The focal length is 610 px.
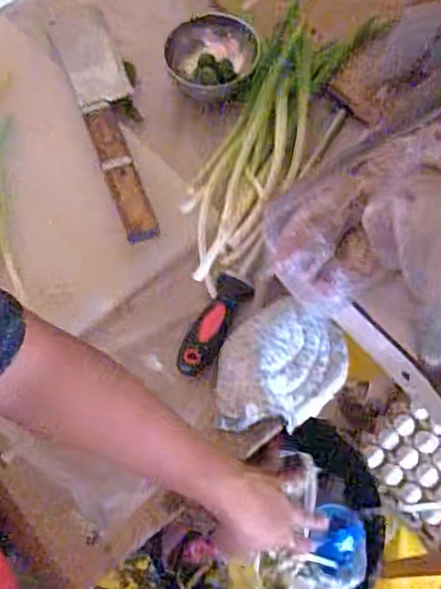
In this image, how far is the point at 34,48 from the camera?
0.815 m

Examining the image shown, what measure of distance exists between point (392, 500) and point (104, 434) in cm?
86.1

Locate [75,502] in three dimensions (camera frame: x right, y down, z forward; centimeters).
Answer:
(-13.5, 19.3, 55.8)

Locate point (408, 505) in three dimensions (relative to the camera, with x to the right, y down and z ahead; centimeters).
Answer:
(35.8, 40.1, 114.8)

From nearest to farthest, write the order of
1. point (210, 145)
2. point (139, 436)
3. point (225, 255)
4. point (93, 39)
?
1. point (139, 436)
2. point (225, 255)
3. point (210, 145)
4. point (93, 39)

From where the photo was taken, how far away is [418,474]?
117.6cm

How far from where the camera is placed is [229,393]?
586 millimetres

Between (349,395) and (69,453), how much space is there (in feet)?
2.676

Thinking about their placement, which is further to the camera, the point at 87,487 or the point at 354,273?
the point at 87,487

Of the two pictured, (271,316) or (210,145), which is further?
(210,145)

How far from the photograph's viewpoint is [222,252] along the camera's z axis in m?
0.663

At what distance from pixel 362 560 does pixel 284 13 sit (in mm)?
787

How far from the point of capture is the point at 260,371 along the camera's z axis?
0.571 metres

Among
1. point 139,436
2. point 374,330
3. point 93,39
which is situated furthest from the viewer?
point 93,39

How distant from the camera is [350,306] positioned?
55.6cm

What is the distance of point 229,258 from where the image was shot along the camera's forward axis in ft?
2.189

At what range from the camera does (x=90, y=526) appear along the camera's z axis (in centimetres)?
55.1

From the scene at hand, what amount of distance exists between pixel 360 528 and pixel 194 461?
1.666 feet

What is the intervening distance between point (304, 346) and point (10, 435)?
309 mm

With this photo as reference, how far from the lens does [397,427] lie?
121.5 cm

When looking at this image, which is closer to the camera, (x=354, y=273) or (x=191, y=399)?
(x=354, y=273)

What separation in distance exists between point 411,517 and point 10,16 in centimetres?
106.9

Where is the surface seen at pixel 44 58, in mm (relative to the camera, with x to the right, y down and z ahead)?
(-230, -306, 811)
